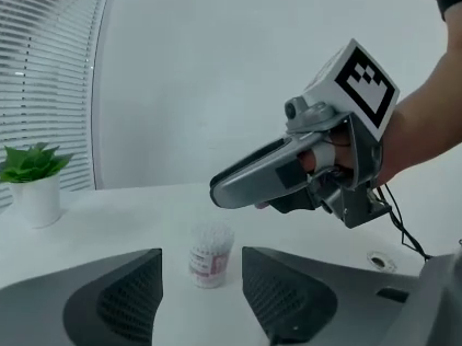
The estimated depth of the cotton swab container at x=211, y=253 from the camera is 6 inches.
